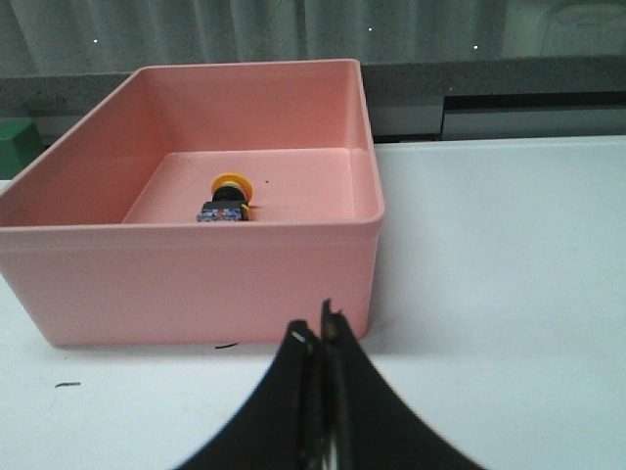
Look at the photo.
Q: teleop check: sideways distance from claw to the pink bin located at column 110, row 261, in millimeters?
A: 119 mm to the left.
Q: how far ahead along the gripper direction is the pink bin
In millimeters, please.
A: 154 mm.
